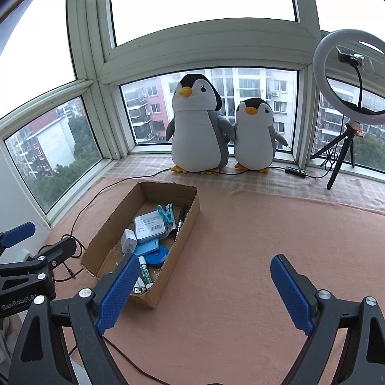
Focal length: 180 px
[request] What is the true 3D distance from the white power bank at [150, 226] to the spot at [156, 343], in centimeters?
[reply] 23.9 cm.
[request] What's the camera depth reading for the open cardboard box at [187, 217], in centimeters?
[reply] 34.7 cm.
[request] How much distance separates the camera from the spot at [231, 128], in centimeters?
[reply] 48.8 cm.
[request] Estimate the distance between the camera and the white power bank at [150, 226]. (in centimeters)
[reply] 38.2 cm.
[request] Please compare the spot at [338, 245] and the spot at [251, 167] and say which is nearer to the camera.
[reply] The spot at [338, 245].
[request] camera to the spot at [326, 133] distance pls
(in centimeters)
[reply] 45.1 cm.
[request] What's the distance between the spot at [231, 128] and the open cardboard box at [187, 217], in centimeters?
[reply] 29.4 cm.
